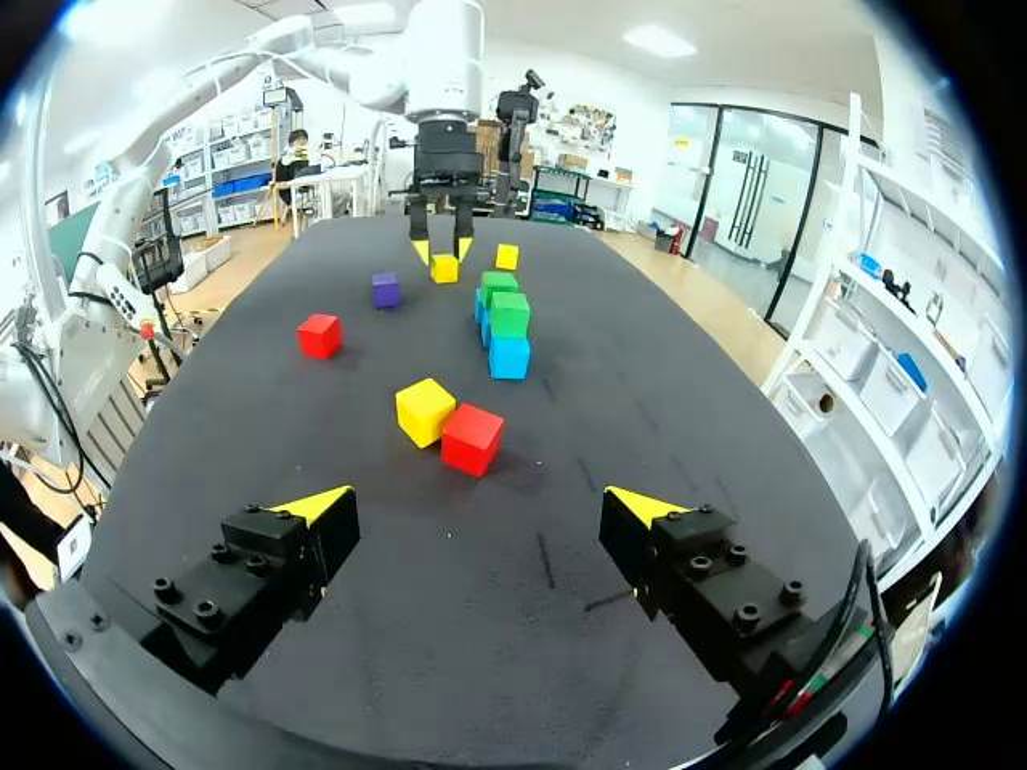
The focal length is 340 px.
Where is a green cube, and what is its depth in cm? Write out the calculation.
Position in the image: (507, 316)
Edges: (509, 292), (509, 336)
Span in the image = 336 − 292 = 44 px
True span ≈ 3.8 cm
Distance from the camera = focal length × true span ÷ span in the image = 340 × 3.8 ÷ 44 = 29.4 cm
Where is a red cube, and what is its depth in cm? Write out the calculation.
Position in the image: (472, 433)
Edges: (458, 467), (482, 411)
Span in the image = √((482 − 458)² + (467 − 411)²) = 61 px
True span ≈ 3.9 cm
Distance from the camera = focal length × true span ÷ span in the image = 340 × 3.9 ÷ 61 = 21.7 cm
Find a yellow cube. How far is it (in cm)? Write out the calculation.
Position in the image: (426, 405)
Edges: (403, 428), (446, 391)
Span in the image = √((446 − 403)² + (428 − 391)²) = 57 px
True span ≈ 3.9 cm
Distance from the camera = focal length × true span ÷ span in the image = 340 × 3.9 ÷ 57 = 23.3 cm
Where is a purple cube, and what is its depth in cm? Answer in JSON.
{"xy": [382, 284], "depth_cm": 35.4}
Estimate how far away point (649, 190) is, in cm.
410.7
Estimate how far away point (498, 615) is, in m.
0.143
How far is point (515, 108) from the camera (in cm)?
193.0
